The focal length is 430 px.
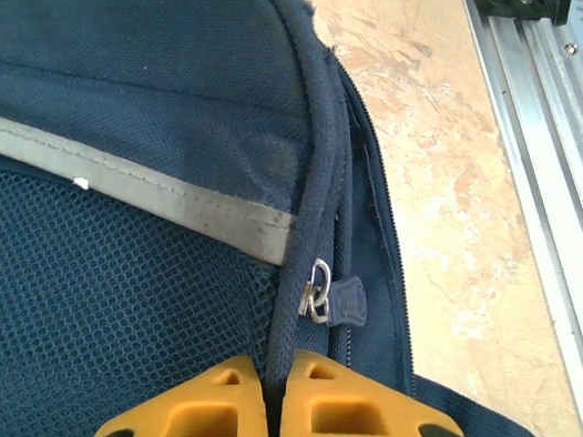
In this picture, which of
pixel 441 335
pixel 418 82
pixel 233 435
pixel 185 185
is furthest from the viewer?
pixel 418 82

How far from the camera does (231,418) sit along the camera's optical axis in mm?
71

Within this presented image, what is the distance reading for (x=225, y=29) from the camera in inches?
3.58

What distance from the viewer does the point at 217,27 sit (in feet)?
0.301

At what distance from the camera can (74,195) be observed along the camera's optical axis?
0.109 m

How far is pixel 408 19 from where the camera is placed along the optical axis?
11.92 inches

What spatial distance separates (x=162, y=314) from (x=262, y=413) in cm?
4.2

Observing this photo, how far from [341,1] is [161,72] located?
9.13 inches

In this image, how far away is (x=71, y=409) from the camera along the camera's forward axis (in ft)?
0.326

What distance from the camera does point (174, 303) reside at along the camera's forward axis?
3.91 inches

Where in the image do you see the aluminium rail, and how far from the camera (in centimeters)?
[555,142], 29.8 centimeters

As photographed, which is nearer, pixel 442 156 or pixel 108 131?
pixel 108 131

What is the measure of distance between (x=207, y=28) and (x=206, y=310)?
62 millimetres

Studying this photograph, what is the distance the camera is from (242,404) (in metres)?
0.070

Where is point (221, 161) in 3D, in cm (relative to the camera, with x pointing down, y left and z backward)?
(-1.2, 1.5, -9.0)

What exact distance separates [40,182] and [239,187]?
62 mm

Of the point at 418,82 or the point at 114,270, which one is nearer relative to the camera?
the point at 114,270

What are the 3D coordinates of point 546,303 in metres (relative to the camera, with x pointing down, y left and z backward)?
(0.048, -0.146, -0.253)
